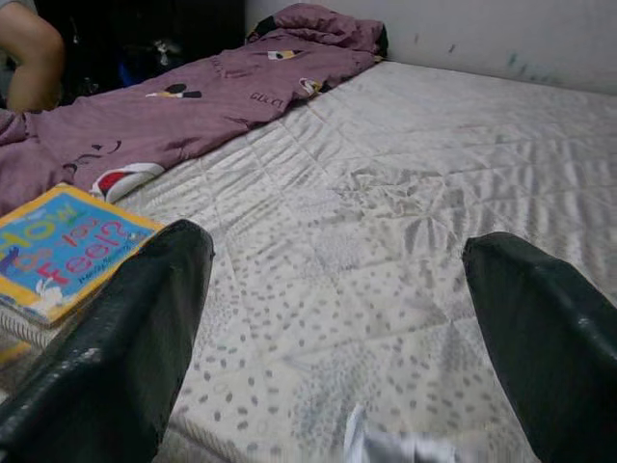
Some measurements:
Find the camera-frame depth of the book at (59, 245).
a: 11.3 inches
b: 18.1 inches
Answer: b: 18.1 inches
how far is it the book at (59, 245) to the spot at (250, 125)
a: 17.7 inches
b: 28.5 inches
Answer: a: 17.7 inches
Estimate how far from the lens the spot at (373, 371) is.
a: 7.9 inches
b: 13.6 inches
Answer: b: 13.6 inches
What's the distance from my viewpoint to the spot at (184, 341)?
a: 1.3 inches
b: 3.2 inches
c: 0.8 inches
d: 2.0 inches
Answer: b: 3.2 inches
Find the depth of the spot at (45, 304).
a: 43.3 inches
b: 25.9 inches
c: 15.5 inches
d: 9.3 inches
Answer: c: 15.5 inches
